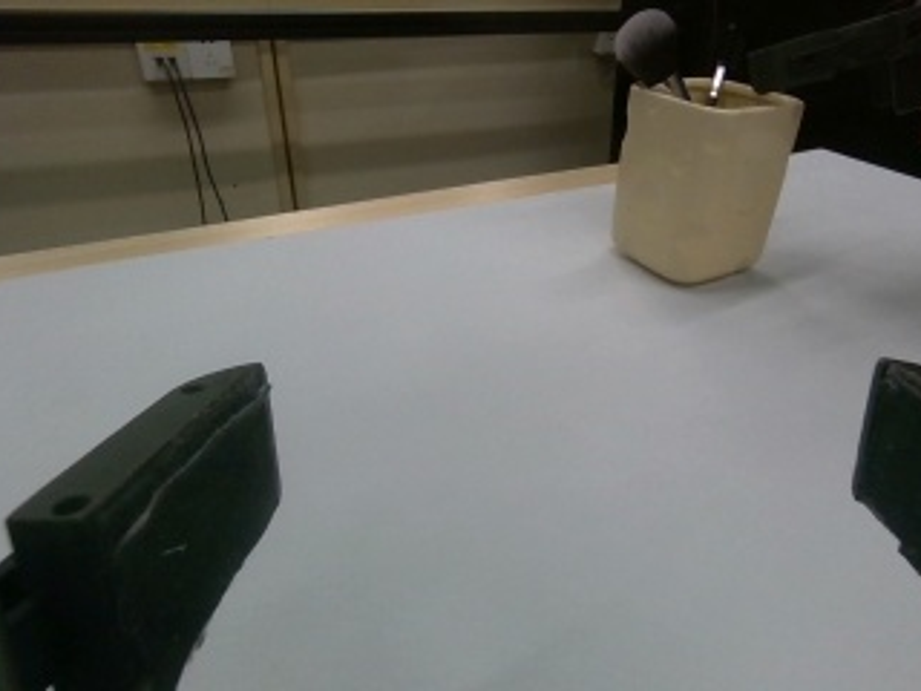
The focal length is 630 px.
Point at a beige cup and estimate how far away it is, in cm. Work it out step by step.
Location: (703, 154)
Edge pixels: (681, 280), (715, 107)
Apparent span = √((715 - 681)² + (280 - 107)²) = 176 px
True span ≈ 10.1 cm
Depth = focal length · true span / apparent span = 630 · 10.1 / 176 = 36.2 cm
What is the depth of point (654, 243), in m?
0.388
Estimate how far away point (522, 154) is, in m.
1.799
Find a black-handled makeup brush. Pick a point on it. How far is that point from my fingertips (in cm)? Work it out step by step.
Where the fingertips would meet: at (557, 387), depth ≈ 11.4 cm
Black-handled makeup brush: at (646, 41), depth ≈ 35.3 cm
Forward = object depth - fingertip depth = 35.3 - 11.4 = 23.9 cm
Right of the fingertips ≈ 7.1 cm
Down from the fingertips ≈ -18.0 cm
Distance = √(forward² + right² + down²) = √(23.9² + 7.1² + (-18.0)²) = 30.8 cm
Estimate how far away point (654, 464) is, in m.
0.257
